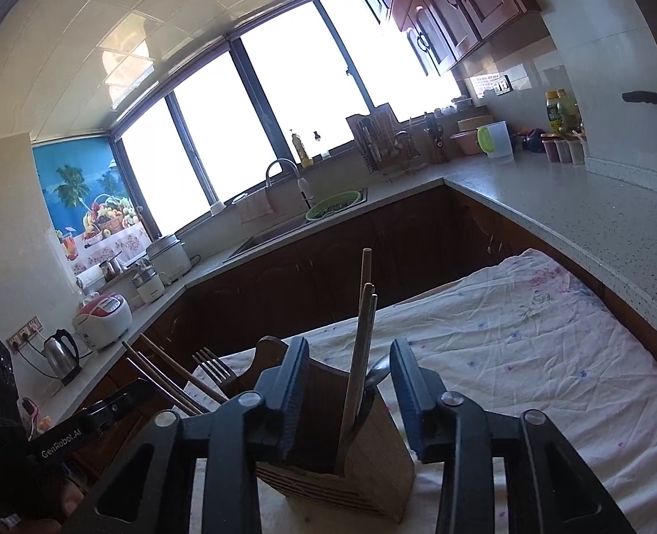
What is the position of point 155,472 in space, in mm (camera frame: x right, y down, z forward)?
(-42, 48, 46)

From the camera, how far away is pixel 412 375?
0.279 feet

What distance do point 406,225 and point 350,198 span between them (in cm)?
37.5

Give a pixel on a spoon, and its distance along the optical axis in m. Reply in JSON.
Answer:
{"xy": [379, 372], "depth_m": 0.167}

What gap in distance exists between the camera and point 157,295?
4.824 feet

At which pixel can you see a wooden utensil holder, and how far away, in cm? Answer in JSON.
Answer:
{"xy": [366, 459], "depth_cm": 15.3}

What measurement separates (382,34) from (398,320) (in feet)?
6.291

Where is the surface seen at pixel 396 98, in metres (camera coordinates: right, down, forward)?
(0.426, -1.100, 1.615)

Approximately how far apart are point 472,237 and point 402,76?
1.282 metres

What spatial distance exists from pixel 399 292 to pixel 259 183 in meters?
1.254

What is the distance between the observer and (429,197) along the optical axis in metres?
1.136

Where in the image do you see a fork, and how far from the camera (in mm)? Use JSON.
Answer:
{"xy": [214, 363], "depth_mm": 252}

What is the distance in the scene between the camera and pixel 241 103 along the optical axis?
175.6cm

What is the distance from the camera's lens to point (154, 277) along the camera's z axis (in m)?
1.485

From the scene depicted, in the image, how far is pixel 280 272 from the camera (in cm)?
136.9

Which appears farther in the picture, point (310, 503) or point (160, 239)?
point (160, 239)

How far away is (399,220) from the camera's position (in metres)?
1.197

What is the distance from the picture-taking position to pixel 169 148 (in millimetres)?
1918

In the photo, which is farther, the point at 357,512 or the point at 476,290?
the point at 476,290

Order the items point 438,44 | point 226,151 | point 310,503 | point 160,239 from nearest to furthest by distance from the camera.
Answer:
point 310,503 → point 438,44 → point 160,239 → point 226,151
